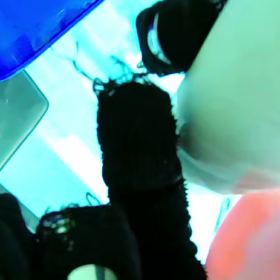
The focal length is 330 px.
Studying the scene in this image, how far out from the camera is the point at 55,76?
58.2 centimetres

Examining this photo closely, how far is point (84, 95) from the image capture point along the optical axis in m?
0.624

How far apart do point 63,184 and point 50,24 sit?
30.0cm

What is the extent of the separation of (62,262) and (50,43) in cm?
31.6

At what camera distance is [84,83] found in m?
0.628

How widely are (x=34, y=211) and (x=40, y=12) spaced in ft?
1.032

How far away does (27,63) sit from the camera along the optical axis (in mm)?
344

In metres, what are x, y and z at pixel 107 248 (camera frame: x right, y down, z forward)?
(-0.008, 0.025, 0.075)

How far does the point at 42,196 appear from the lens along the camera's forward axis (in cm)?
53.5

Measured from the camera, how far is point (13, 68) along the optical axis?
0.345m

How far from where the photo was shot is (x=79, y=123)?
61.0 centimetres

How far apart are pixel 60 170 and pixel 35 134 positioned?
0.078 meters

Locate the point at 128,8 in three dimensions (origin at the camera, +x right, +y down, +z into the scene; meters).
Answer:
(-0.029, -0.292, 0.759)

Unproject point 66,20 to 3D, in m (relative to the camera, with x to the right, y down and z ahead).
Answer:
(-0.080, -0.128, 0.358)

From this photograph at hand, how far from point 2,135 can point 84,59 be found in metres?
0.230

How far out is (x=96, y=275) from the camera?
7.0 centimetres

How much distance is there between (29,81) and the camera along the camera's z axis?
1.770 ft
